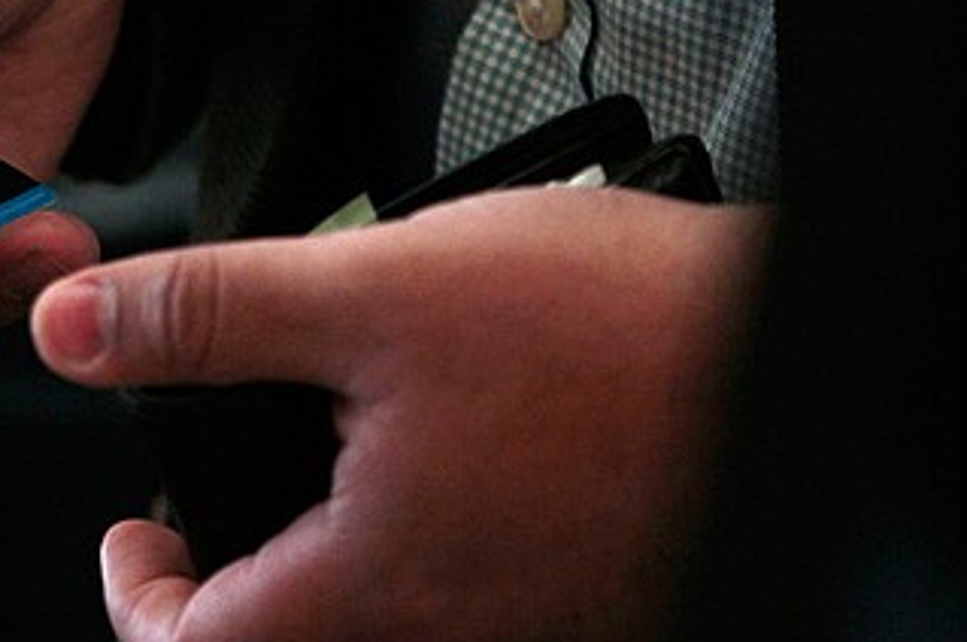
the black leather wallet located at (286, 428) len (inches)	4.2
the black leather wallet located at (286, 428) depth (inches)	30.6
